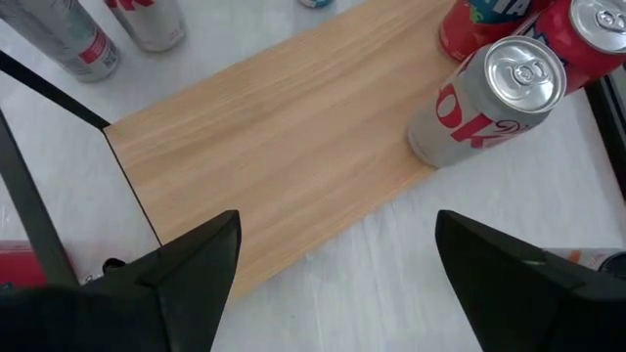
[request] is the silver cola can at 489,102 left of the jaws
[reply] no
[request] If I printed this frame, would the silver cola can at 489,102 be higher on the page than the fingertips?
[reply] Yes.
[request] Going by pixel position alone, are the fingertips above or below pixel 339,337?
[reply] The fingertips appear above pixel 339,337 in the camera image.
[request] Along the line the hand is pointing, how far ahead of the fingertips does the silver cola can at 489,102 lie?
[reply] Estimated 110 millimeters.
